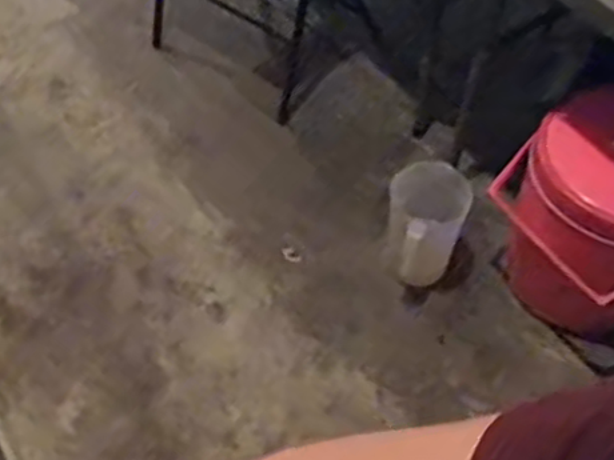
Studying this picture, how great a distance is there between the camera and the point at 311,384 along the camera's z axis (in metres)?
1.60

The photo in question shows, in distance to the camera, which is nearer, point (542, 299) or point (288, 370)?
point (288, 370)

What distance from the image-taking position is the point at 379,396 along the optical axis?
160.5 centimetres

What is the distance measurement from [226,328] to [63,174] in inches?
24.29

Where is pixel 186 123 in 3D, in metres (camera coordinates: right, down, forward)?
(-0.315, -0.279, 2.122)

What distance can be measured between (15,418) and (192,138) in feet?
2.75

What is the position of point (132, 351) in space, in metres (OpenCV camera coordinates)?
(-0.353, 0.246, 1.655)

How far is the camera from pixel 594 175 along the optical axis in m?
1.36

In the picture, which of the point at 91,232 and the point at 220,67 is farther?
the point at 220,67

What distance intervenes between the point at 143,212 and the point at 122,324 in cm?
26.9

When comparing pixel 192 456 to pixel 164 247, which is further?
pixel 164 247

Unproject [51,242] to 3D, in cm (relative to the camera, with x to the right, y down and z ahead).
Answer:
(-56.4, 2.6, 179.4)

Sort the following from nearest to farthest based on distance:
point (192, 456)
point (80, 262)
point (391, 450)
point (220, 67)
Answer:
point (391, 450)
point (192, 456)
point (80, 262)
point (220, 67)

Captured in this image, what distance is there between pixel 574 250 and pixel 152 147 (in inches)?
40.58

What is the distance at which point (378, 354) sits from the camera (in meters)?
1.66

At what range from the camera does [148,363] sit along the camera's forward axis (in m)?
1.64

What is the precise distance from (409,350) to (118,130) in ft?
2.91

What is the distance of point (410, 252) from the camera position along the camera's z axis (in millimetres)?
1666

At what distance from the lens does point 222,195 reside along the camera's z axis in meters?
1.99

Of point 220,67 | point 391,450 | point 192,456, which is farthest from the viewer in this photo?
point 220,67

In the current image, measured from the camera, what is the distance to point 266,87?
2228 millimetres

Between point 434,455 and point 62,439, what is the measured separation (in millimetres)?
1362

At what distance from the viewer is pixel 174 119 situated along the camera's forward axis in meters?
2.04
